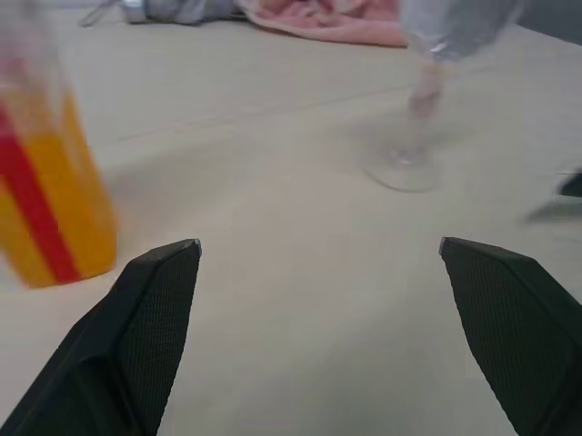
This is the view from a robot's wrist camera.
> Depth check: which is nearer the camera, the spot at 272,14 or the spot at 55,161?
Pretty sure it's the spot at 55,161.
